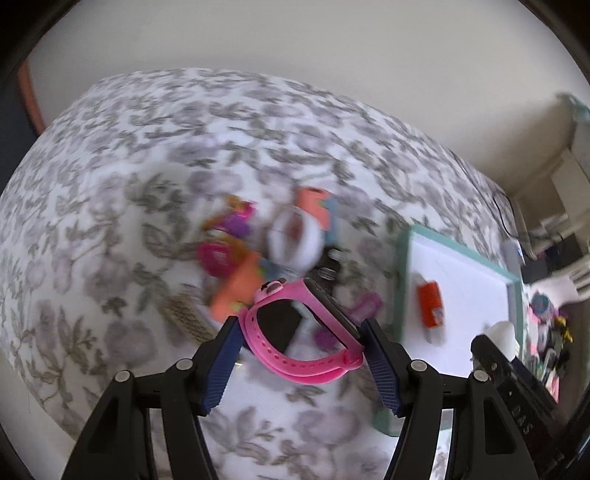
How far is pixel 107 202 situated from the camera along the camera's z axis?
20.1 centimetres

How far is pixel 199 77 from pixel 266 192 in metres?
0.363

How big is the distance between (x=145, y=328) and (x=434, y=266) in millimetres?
336

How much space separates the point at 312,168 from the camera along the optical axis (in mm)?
273

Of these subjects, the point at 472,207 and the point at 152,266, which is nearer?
the point at 152,266

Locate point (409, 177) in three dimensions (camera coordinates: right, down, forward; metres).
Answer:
(0.175, -0.131, 0.312)

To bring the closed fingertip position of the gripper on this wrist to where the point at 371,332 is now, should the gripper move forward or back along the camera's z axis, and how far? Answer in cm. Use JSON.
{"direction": "back", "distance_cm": 3.5}

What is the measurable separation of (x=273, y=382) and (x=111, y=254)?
21.4 centimetres

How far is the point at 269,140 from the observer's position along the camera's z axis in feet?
0.913

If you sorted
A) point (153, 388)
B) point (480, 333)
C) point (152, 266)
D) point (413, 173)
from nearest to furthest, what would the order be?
point (153, 388) < point (152, 266) < point (480, 333) < point (413, 173)

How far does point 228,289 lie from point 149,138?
0.270 metres

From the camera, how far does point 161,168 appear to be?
233mm

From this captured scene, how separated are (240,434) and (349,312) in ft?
0.511

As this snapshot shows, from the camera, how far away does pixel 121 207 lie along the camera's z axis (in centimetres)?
20.4

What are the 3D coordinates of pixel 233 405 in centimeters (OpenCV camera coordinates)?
(-5.8, 12.9, 16.4)

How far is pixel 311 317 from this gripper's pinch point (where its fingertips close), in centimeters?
8.1

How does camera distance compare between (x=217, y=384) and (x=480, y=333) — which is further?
(x=480, y=333)

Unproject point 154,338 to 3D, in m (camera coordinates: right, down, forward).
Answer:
(-0.133, 0.072, 0.169)

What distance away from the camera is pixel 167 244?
0.204 meters

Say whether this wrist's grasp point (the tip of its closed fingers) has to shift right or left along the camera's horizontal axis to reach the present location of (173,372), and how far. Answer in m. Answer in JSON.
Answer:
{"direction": "left", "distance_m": 0.046}

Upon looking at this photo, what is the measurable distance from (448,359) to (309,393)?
0.179 metres

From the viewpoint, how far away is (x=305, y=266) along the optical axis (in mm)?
192

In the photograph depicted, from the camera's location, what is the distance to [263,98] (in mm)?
320

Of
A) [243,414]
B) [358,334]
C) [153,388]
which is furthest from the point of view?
[243,414]

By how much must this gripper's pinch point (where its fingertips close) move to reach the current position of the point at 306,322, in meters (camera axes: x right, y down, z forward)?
(0.007, 0.023, 0.076)

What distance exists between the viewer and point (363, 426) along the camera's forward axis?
176mm

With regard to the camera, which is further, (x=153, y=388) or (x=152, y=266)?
(x=152, y=266)
